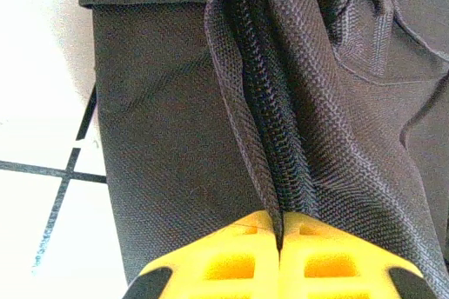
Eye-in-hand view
wrist frame vert delta from the gripper axis to the closed zipper at pixel (x=266, y=111): up by 3 centimetres
